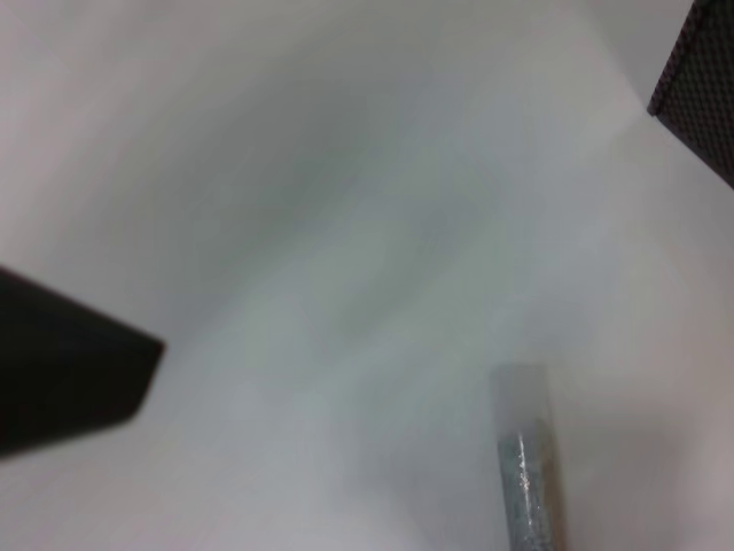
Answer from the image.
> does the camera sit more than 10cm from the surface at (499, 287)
yes
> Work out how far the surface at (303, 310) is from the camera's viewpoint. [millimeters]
213mm
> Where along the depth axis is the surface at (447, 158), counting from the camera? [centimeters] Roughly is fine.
21cm
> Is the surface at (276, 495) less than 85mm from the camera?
no
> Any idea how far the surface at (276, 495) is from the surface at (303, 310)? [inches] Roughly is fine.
2in
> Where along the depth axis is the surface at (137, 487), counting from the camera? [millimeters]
219mm
